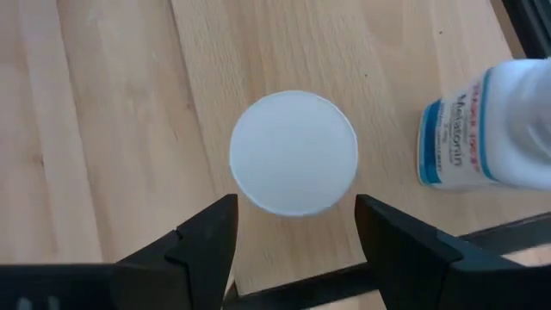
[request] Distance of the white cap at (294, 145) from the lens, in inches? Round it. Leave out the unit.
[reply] 4
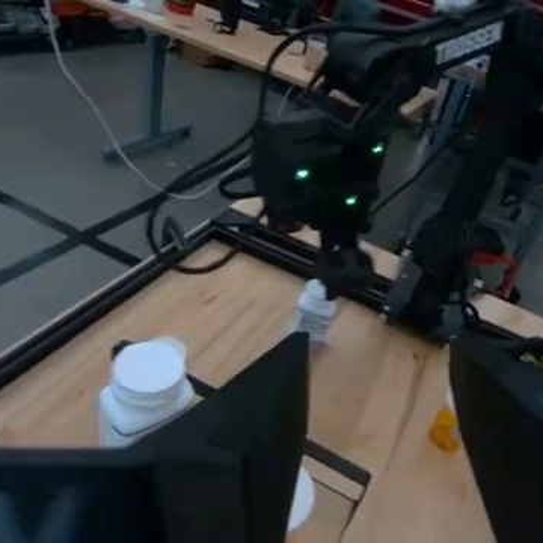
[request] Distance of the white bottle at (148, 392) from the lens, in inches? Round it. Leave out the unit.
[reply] 10
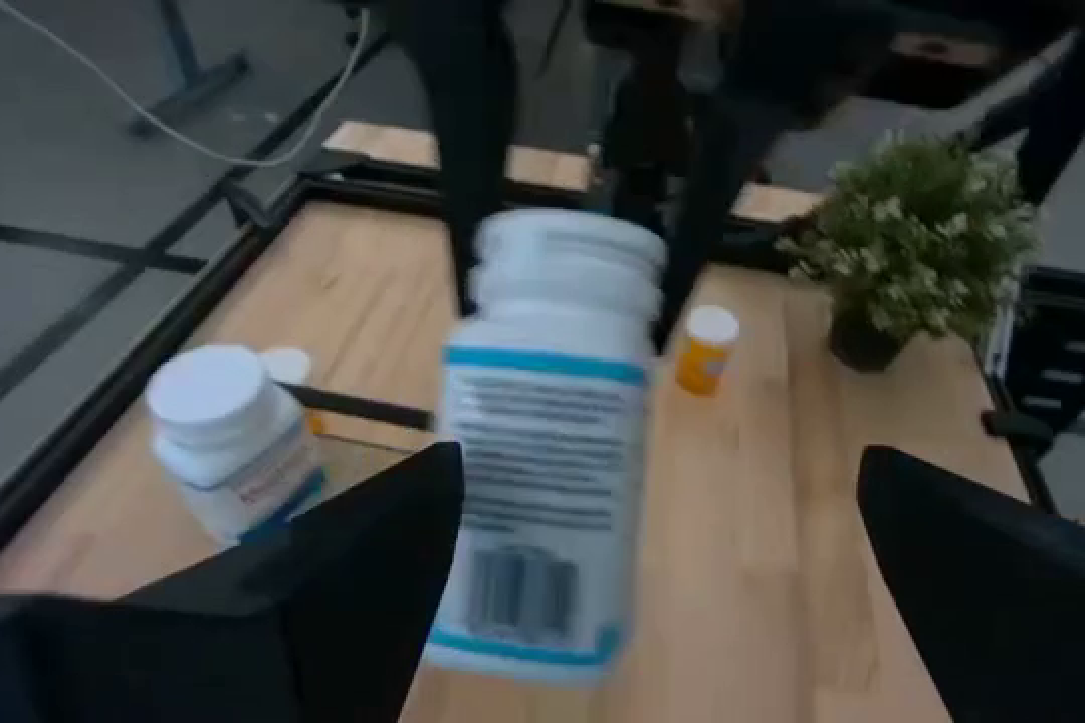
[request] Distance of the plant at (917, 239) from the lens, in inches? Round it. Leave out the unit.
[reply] 19
